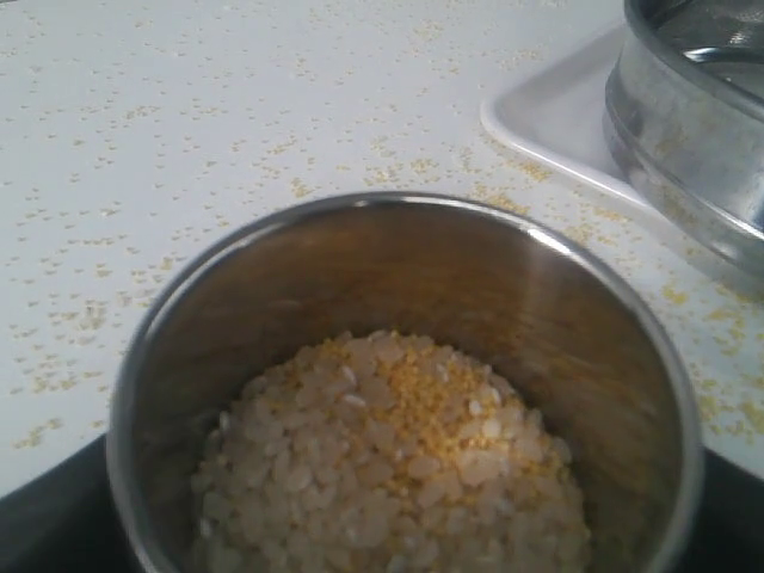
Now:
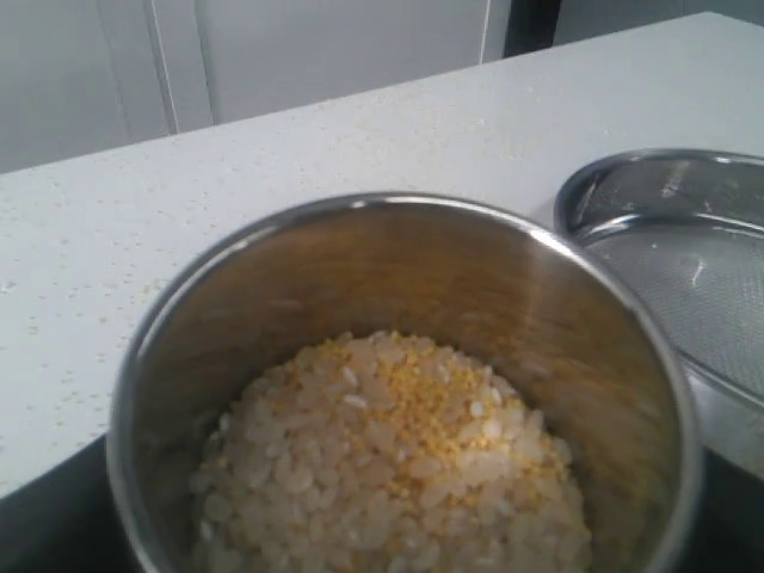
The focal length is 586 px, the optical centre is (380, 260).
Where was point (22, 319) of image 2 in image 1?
out of view
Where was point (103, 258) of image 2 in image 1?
[81, 85]
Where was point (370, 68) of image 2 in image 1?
out of view
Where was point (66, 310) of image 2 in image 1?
[37, 133]
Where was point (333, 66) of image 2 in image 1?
out of view
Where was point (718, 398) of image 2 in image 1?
out of view
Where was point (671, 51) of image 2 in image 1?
out of view
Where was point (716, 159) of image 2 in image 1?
out of view
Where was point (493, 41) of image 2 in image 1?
out of view
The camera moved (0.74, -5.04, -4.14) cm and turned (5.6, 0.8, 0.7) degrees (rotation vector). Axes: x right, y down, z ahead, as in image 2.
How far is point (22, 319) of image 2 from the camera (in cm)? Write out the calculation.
Match in image 1: out of view, so can't triangulate
Depth ≈ 27.9 cm
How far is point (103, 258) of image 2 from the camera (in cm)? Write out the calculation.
Match in image 1: (81, 85)
Lens distortion: small
Corrected for the turn = (81, 85) rotated by (-5.6, -0.8, -0.7) degrees = (76, 148)
Disparity in y = 148 − 258 = -110 px
Pixels from centre = 148 − 260 = -112 px
Depth = (focal length × move down − pixels from centre × move ahead) ÷ disparity = (586 × (-5.04) − (-112) × (-4.14)) ÷ (-110) = (-2953.44 − 463.68) ÷ (-110) = -3417.12 ÷ (-110) = 31.1 cm
